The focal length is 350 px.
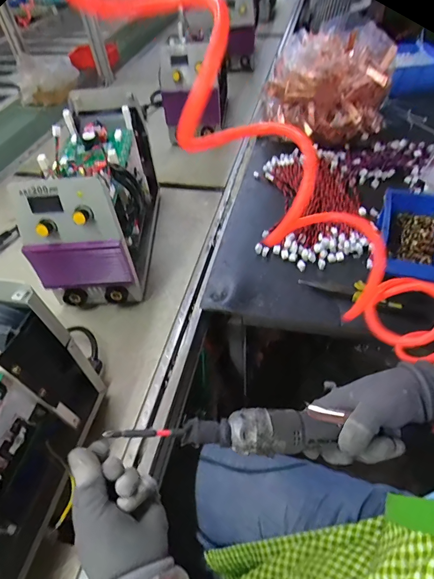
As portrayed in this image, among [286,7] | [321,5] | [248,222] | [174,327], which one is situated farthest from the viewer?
[286,7]

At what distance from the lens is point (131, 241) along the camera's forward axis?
0.706 m

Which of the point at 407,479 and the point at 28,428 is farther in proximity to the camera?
the point at 407,479

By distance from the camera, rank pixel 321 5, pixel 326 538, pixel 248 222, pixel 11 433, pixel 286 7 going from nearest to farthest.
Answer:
1. pixel 11 433
2. pixel 326 538
3. pixel 248 222
4. pixel 321 5
5. pixel 286 7

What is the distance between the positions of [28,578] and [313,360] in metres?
0.918

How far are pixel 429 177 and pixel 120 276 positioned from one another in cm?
61.3

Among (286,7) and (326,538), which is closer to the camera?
(326,538)

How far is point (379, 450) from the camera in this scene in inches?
14.21

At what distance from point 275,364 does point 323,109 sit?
74.4 centimetres

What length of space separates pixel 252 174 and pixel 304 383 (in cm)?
69.6

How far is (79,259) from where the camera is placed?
549 mm

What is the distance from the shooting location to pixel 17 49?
1.302 meters

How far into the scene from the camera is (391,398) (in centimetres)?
36.3

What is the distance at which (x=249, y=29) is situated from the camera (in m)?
1.275

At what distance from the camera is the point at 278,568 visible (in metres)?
0.462

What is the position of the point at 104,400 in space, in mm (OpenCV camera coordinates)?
(-166, 165, 526)

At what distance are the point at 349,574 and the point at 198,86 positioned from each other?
50.5 centimetres

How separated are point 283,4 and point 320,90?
2.025 meters

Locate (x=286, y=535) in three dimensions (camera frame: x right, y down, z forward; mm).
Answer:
(95, 336, 485)

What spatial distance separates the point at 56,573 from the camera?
0.400 m

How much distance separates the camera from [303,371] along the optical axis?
1.156 meters

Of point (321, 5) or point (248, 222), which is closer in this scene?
point (248, 222)

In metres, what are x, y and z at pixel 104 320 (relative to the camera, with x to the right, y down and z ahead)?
(-0.191, 0.052, 0.606)
